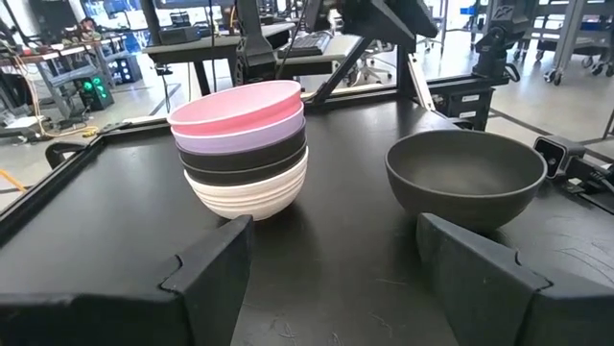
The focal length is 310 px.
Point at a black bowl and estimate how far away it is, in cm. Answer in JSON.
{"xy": [467, 174], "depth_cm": 37.0}
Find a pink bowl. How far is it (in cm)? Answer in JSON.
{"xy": [242, 116], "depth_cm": 27.9}
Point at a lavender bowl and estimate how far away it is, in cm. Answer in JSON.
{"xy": [244, 140], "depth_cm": 28.8}
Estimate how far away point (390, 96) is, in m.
0.775
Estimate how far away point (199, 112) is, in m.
0.379
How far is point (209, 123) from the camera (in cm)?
27.8
